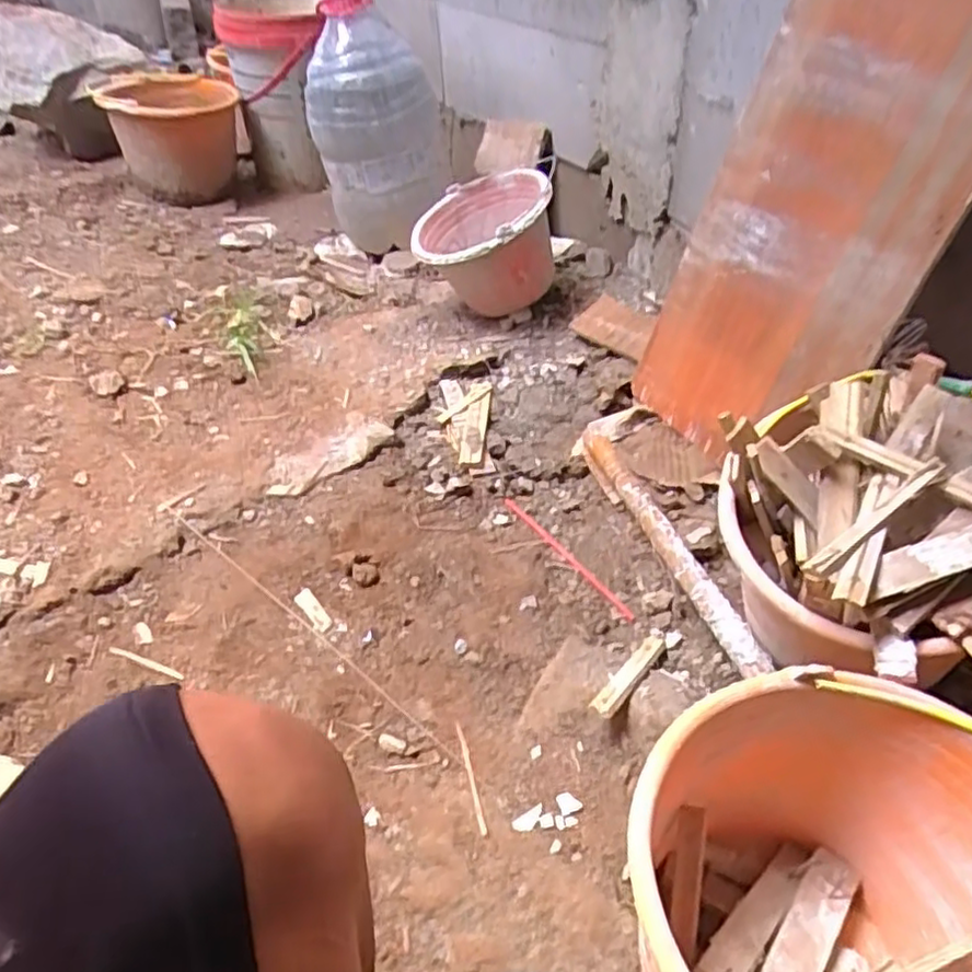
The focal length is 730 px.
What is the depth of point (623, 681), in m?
0.77
